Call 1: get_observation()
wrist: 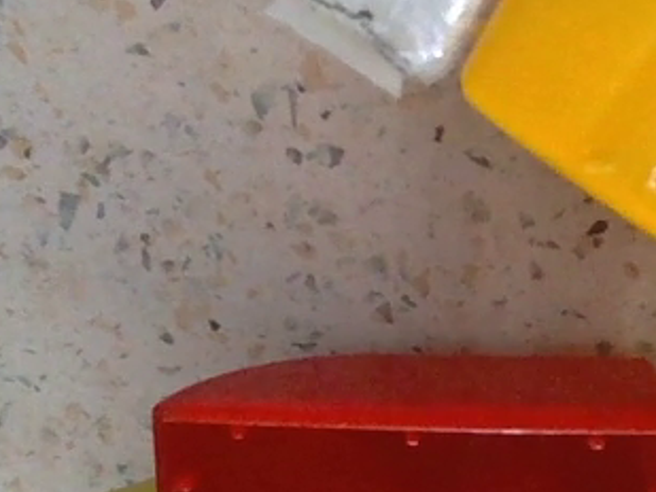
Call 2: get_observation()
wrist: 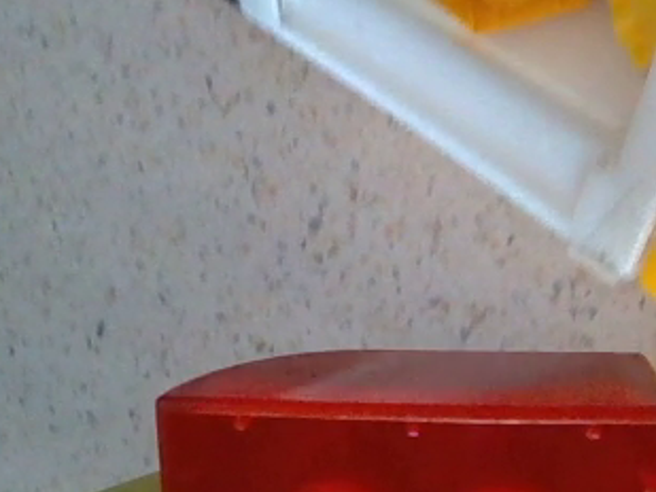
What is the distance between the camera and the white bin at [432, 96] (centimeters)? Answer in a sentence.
Its depth is about 17.5 cm.
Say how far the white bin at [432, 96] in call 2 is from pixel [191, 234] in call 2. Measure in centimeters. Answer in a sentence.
It's about 11.0 cm.
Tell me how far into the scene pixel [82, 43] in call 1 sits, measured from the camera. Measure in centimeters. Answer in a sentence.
The camera is 10.0 cm from pixel [82, 43] in call 1.
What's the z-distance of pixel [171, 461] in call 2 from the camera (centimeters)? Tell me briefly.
7.9 cm from the camera.
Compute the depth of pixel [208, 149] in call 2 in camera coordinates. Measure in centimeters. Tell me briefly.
Somewhere near 26.0 cm.
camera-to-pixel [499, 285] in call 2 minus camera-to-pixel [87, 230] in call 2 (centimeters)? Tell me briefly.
Estimated -7.4 cm.
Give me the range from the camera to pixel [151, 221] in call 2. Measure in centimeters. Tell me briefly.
27.0 cm or so.
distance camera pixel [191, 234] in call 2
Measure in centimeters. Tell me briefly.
26.1 cm.
